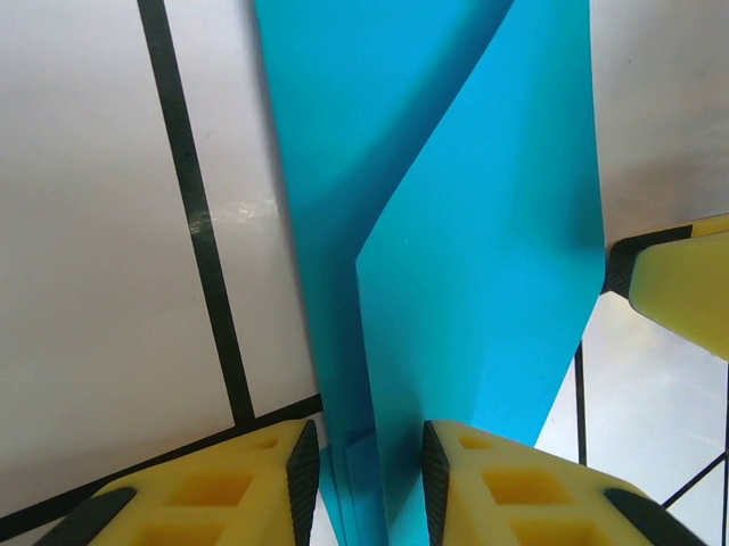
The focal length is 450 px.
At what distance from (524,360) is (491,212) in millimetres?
42

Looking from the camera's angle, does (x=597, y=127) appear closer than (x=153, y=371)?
No

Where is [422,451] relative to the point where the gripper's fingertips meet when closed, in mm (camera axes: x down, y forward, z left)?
(4, 3, -11)

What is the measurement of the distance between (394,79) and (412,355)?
0.191ft

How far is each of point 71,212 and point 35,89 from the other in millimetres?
18

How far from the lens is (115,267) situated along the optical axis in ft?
0.238

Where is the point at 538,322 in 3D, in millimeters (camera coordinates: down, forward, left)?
(13, 122, -48)

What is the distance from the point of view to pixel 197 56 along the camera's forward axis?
0.075 meters

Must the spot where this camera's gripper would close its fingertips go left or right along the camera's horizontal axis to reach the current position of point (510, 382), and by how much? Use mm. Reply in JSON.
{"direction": "right", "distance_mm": 38}

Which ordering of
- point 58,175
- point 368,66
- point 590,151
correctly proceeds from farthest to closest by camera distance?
point 590,151 → point 368,66 → point 58,175

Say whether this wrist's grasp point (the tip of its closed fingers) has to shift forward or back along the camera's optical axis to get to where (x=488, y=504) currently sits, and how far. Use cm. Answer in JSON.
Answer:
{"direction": "back", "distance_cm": 3.3}

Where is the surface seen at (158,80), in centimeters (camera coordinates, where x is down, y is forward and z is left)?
(-3.2, 7.2, 3.3)

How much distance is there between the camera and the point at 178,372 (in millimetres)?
80

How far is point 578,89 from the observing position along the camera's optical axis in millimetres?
119

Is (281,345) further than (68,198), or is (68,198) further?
(281,345)

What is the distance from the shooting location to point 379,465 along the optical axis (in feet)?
0.321

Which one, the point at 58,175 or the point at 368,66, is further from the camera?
the point at 368,66

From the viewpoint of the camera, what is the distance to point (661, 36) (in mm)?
138

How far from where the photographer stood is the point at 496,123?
0.106 meters

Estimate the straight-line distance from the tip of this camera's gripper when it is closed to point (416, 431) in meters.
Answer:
0.013

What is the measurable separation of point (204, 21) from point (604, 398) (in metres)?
0.153

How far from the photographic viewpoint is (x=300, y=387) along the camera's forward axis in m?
0.092

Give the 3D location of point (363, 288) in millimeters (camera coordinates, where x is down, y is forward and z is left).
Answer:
(3, 91, 0)

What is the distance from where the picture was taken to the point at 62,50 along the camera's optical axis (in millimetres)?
66

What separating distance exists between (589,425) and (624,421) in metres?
0.020

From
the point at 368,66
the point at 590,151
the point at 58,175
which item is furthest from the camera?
the point at 590,151

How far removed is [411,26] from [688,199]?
0.413ft
